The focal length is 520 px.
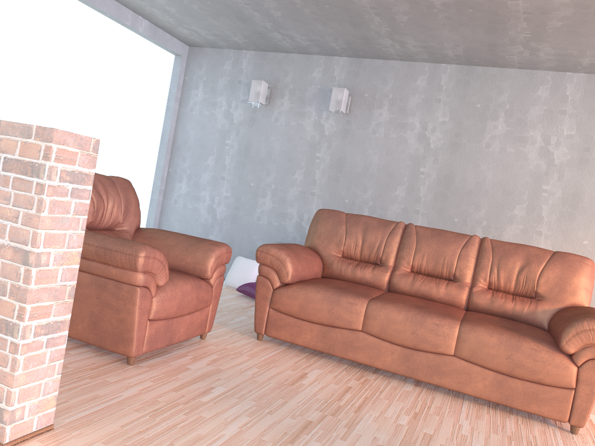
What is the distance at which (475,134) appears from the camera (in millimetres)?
4646

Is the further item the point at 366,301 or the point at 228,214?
the point at 228,214

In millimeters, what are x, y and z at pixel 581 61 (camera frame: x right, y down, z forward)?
(2252, -1281, 4079)

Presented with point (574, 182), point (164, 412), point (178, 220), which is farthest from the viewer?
point (178, 220)

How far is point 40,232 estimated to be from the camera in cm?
166

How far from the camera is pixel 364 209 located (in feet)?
16.4

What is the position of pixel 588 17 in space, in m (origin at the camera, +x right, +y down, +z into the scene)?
(1.87, -1.32, 3.31)

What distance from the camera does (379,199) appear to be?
495 centimetres

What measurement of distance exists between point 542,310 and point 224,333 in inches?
83.6

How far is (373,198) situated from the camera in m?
4.97

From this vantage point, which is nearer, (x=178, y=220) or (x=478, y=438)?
(x=478, y=438)

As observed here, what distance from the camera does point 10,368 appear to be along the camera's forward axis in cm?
167

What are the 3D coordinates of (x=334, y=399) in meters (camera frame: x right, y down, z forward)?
(0.19, 0.91, 2.66)

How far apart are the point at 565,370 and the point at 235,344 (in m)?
1.91

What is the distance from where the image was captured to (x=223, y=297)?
4.66 meters

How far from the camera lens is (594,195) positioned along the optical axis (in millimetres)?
4291

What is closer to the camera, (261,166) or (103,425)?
(103,425)

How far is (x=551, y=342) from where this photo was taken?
2.96m

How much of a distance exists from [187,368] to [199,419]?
1.95 ft

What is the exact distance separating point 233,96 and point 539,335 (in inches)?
152

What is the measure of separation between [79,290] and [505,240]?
11.5 feet

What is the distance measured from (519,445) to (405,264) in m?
1.54

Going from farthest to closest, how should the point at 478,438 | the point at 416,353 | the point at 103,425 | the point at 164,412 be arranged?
the point at 416,353
the point at 478,438
the point at 164,412
the point at 103,425
